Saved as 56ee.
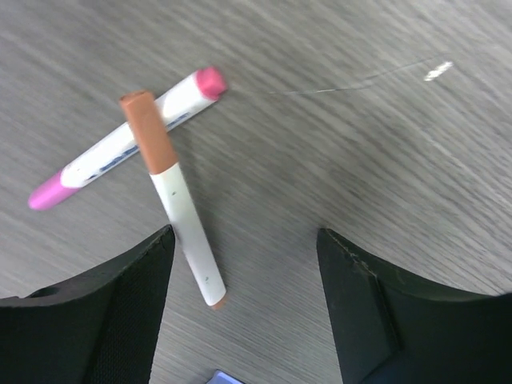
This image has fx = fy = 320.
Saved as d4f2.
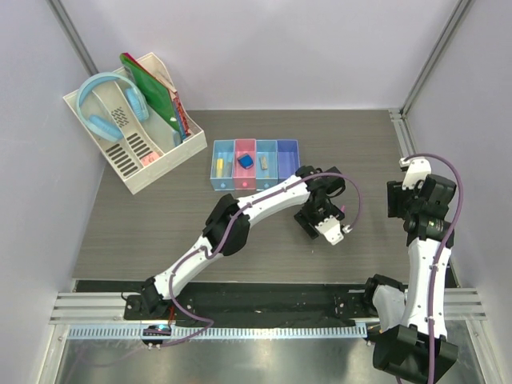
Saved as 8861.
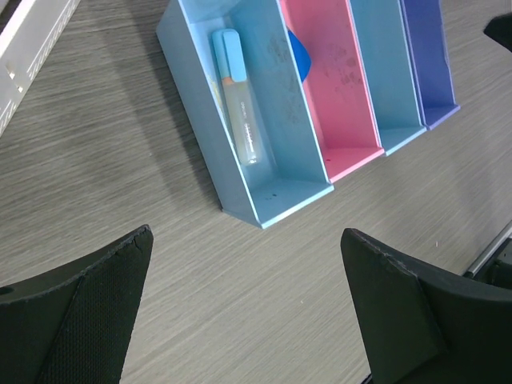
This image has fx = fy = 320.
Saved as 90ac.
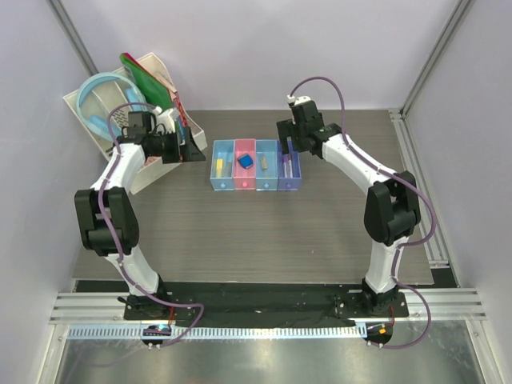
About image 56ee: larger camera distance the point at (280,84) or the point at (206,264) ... the point at (206,264)
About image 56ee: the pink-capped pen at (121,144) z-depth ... 0.13 metres
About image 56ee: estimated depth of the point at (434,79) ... 0.11 metres
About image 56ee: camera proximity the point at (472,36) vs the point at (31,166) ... the point at (472,36)
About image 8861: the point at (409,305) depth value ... 0.09 metres
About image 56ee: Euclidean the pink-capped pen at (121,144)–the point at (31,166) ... 0.06 metres
